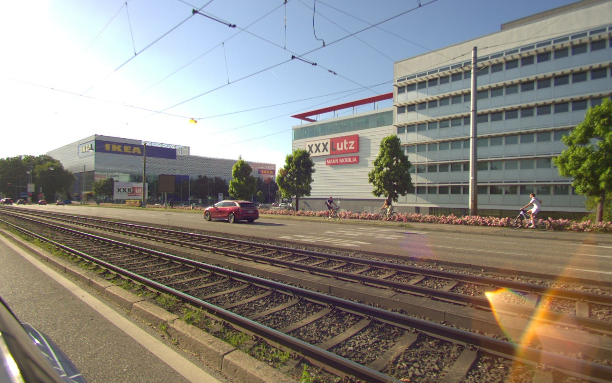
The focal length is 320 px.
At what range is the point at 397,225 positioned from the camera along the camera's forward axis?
19.8m

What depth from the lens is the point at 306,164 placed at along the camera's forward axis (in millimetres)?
33856

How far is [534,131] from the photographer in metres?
41.8

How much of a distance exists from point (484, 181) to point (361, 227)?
3400 centimetres

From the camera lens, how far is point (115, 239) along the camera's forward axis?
1289 cm

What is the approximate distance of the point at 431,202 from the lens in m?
51.3

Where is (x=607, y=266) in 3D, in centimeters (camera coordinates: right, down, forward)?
(773, 187, 803)

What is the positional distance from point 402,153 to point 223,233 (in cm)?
1674

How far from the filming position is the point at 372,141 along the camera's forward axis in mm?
77932

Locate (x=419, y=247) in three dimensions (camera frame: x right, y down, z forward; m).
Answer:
(4.19, 1.96, 11.22)

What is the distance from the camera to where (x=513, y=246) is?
11.8 meters

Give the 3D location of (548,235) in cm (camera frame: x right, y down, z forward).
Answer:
(1156, 204, 1486)

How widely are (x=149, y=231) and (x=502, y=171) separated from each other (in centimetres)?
4606

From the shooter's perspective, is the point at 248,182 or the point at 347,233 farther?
the point at 248,182

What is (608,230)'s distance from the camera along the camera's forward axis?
1564cm

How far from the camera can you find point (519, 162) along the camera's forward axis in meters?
43.3

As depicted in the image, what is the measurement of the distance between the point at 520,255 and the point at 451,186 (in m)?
41.6

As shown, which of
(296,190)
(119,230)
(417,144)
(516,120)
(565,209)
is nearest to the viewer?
(119,230)

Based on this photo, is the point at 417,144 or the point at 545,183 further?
the point at 417,144

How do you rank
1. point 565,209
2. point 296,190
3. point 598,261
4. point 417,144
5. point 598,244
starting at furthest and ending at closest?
point 417,144 → point 565,209 → point 296,190 → point 598,244 → point 598,261

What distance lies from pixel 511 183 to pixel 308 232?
3989 cm

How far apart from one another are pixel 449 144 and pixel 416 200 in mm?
10002

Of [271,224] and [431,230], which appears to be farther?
[271,224]
